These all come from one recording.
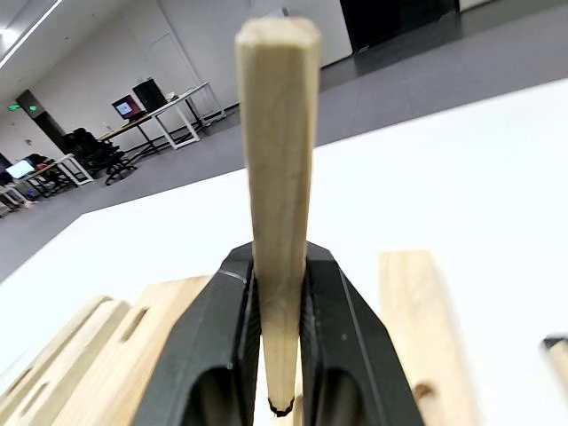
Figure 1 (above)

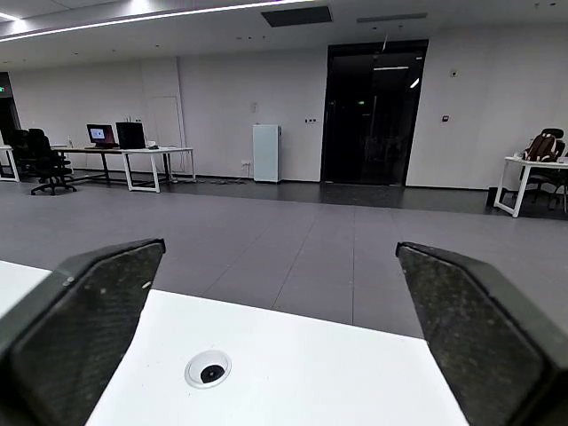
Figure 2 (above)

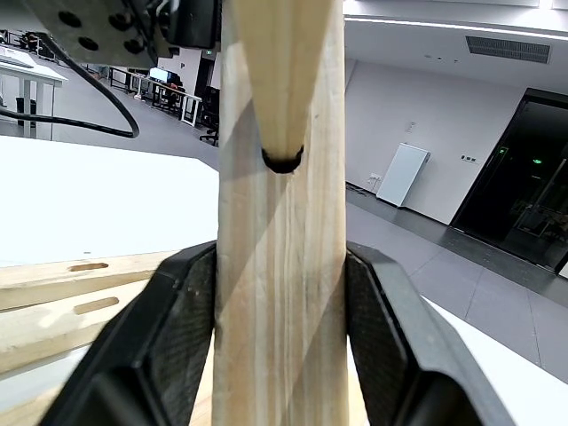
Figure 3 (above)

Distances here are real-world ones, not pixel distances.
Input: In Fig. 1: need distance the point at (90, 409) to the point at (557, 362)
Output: 28.0 centimeters
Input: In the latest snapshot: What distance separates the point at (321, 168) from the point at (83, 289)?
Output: 23.0 centimeters
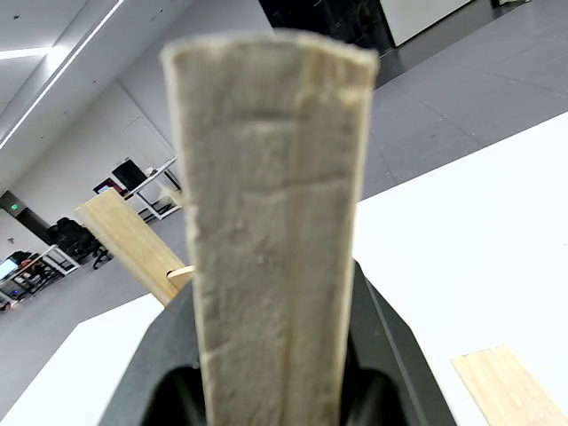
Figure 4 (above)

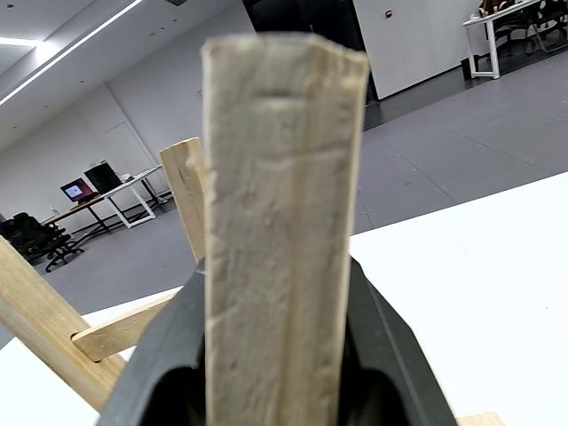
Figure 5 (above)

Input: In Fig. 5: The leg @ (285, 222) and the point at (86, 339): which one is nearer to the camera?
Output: the leg @ (285, 222)
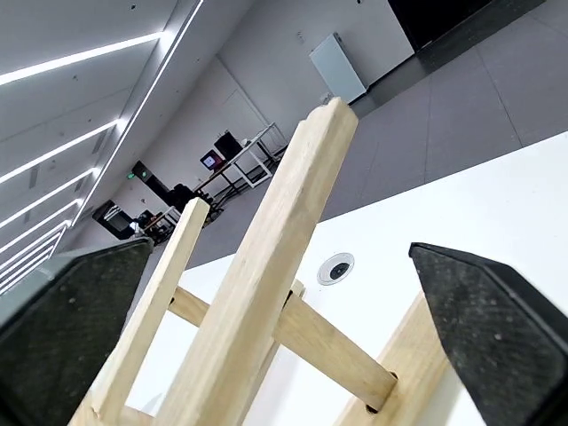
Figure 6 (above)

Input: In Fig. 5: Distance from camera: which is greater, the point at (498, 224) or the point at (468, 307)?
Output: the point at (498, 224)
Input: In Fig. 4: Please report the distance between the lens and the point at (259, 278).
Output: 5.1 centimeters
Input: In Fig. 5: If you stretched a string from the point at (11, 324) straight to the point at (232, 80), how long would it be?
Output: 18.5 centimeters
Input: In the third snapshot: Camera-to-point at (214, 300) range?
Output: 8.8 centimeters
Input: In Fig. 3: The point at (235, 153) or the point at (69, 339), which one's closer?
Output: the point at (235, 153)
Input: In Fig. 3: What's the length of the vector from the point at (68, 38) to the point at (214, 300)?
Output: 13.4 centimeters
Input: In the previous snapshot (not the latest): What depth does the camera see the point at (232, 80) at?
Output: 4.3 centimeters
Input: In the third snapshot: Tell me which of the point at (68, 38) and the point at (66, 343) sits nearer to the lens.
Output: the point at (68, 38)
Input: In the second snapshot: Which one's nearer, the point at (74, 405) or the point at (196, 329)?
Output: the point at (74, 405)
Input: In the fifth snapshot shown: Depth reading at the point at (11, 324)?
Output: 14.2 centimeters
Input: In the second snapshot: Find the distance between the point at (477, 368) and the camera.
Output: 6.1 centimeters
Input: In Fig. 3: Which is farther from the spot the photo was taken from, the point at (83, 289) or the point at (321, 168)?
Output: the point at (83, 289)
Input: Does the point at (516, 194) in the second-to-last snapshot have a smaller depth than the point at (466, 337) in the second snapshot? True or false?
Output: false
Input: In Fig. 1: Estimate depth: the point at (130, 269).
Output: 39.3 centimeters
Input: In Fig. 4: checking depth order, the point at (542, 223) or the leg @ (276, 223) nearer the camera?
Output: the leg @ (276, 223)
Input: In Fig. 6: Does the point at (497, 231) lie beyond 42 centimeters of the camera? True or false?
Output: false
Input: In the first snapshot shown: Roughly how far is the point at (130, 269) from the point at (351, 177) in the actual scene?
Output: 33.7 centimeters
